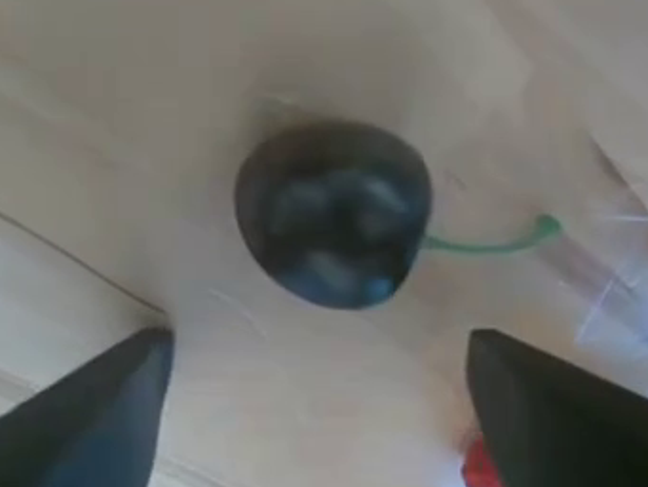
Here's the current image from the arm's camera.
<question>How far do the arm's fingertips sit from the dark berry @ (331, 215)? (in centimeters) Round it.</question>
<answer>3 cm.</answer>
